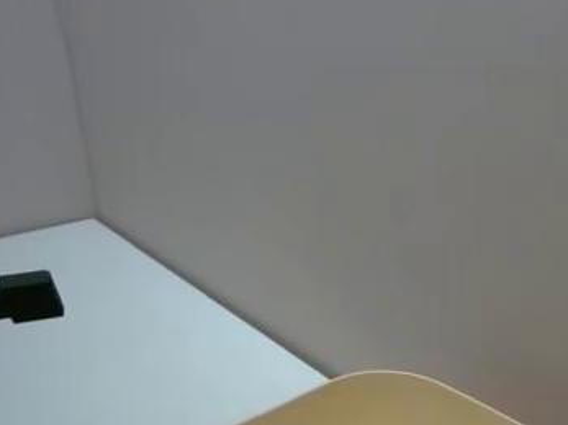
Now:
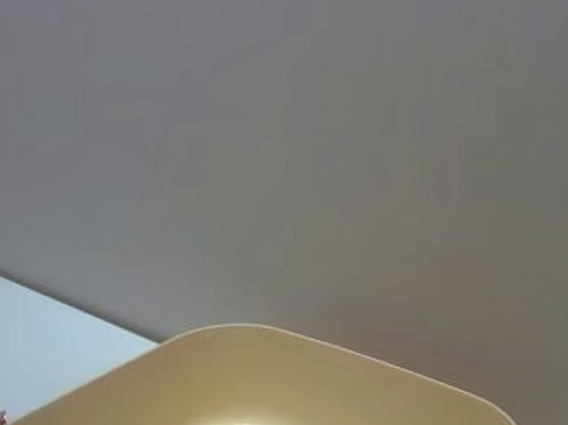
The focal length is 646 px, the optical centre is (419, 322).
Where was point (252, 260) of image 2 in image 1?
[425, 299]
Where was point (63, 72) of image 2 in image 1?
[253, 74]
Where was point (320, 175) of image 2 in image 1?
[523, 222]
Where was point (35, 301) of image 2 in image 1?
[191, 297]
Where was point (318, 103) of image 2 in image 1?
[537, 141]
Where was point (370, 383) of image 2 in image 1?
out of view
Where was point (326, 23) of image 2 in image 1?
[566, 51]
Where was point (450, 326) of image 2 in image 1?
out of view
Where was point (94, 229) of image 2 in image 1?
[259, 236]
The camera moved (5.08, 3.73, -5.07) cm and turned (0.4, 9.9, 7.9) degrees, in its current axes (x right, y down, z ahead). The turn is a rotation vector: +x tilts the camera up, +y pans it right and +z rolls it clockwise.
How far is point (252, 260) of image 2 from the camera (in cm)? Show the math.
In image 1: (425, 299)
Lens distortion: small
Corrected for the turn = (425, 299) rotated by (-0.4, -9.9, -7.9) degrees = (310, 310)
Disparity in x = 310 - 252 = 58 px
Pixels from centre = 310 - 419 = -109 px
Depth = (focal length · move right - pixels from centre · move ahead) / disparity = (646 · 5.08 - (-109) · (-5.07)) / 58 = (3281.68 - 552.63) / 58 = 2729.05 / 58 = 47.1 cm
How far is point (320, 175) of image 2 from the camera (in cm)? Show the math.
In image 1: (523, 222)
Lens distortion: small
Corrected for the turn = (523, 222) rotated by (-0.4, -9.9, -7.9) degrees = (397, 222)
Disparity in x = 397 - 320 = 77 px
Pixels from centre = 397 - 419 = -22 px
Depth = (focal length · move right - pixels from centre · move ahead) / disparity = (646 · 5.08 - (-22) · (-5.07)) / 77 = (3281.68 - 111.54) / 77 = 3170.14 / 77 = 41.2 cm
